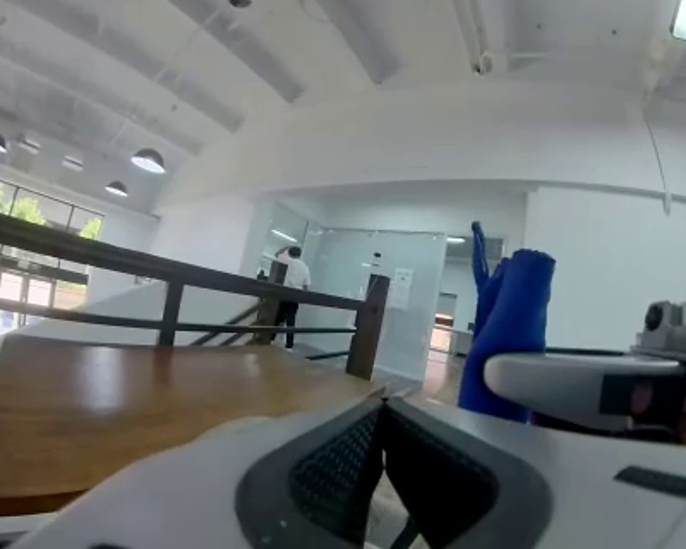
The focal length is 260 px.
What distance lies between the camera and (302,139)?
3173mm

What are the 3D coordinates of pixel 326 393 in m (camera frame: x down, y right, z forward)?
(0.347, -0.052, 0.720)

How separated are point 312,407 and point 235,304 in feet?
7.22

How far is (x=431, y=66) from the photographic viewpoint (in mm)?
2259

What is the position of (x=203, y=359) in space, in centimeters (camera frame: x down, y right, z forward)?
(27.6, -46.2, 79.3)

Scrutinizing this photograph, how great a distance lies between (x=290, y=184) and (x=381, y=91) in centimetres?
154.9

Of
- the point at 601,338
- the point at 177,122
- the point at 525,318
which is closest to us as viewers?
the point at 525,318

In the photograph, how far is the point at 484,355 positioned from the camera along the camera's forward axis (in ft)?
0.41

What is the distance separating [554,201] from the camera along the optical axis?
1494 millimetres

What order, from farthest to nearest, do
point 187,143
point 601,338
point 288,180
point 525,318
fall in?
point 187,143 > point 288,180 > point 601,338 > point 525,318

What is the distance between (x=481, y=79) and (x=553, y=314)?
7.409ft

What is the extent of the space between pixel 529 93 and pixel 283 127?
10.268 ft

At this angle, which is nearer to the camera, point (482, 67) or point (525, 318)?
point (525, 318)

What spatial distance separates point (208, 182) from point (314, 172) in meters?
2.71

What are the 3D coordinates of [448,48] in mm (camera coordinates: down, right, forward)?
(-2277, 993, 1965)

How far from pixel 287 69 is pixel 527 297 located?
4.06 m

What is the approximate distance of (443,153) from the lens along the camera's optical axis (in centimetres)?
203.9

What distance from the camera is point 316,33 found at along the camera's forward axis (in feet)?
7.46

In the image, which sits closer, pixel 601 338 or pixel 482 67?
pixel 601 338

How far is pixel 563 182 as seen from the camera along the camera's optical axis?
1.44 metres

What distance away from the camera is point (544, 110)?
5.148 ft

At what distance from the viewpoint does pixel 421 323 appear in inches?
152.01

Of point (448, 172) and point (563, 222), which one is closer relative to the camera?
point (563, 222)
